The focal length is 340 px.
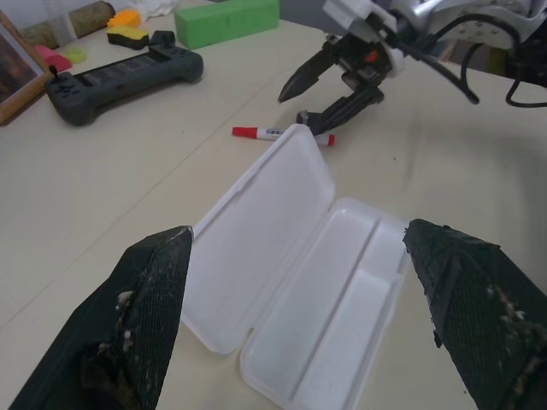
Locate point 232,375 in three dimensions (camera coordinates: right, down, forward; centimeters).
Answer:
(-2.9, 12.1, 24.0)

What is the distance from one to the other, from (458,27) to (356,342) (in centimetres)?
28.7

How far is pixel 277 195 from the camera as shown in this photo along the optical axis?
0.930 feet

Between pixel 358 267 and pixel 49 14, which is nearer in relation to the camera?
pixel 358 267

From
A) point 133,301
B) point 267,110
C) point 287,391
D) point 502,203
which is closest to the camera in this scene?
point 133,301

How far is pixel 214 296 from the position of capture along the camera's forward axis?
23.2cm

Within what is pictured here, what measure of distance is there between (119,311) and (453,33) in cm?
35.7

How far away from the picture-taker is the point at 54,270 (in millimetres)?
295

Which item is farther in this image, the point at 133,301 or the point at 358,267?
the point at 358,267

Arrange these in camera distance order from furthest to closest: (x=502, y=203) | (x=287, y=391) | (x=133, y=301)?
(x=502, y=203) → (x=287, y=391) → (x=133, y=301)

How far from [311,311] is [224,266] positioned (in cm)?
8.4

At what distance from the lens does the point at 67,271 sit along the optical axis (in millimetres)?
296

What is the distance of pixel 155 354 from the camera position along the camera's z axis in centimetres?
7.2

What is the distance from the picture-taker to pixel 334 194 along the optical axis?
342 mm

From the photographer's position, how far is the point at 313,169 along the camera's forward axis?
1.062 ft

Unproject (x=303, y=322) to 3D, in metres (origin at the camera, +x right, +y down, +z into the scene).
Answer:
(0.024, 0.092, 0.266)

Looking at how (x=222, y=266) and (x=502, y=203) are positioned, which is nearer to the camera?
(x=222, y=266)

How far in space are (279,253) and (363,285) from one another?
0.254 ft

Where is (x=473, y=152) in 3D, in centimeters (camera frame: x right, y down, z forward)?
(25.0, -6.9, 41.7)

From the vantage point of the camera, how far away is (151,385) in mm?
69

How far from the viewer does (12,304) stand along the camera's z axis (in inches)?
10.80

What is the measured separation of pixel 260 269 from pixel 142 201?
0.16 m

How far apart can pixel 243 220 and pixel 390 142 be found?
256 millimetres
